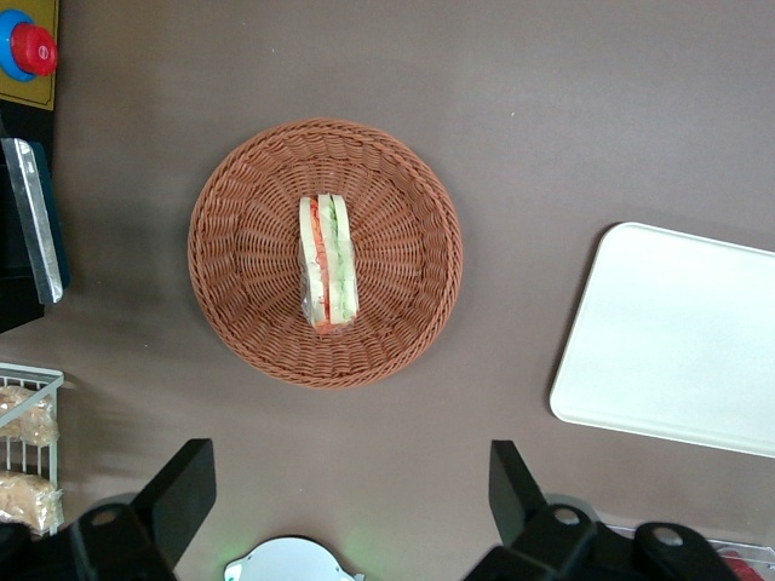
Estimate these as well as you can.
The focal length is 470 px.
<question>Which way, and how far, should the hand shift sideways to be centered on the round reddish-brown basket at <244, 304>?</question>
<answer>Left 159mm.</answer>
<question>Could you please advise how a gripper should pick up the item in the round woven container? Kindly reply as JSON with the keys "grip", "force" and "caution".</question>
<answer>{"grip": "close the fingers across its narrow width, near the middle", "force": "gentle", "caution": "avoid squashing the soft bread or tearing the clear wrapping"}</answer>
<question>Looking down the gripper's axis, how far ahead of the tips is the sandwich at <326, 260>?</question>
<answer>Roughly 312mm.</answer>
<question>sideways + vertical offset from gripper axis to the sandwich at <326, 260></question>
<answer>Left 50mm, up 37mm.</answer>
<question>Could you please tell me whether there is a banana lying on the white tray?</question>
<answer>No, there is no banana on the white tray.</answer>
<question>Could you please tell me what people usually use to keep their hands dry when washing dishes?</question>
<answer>Rubber gloves</answer>
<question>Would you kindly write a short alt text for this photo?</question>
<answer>A wrapped sandwich sits in a round woven basket on a grey-brown surface, with a white tray to the right.</answer>
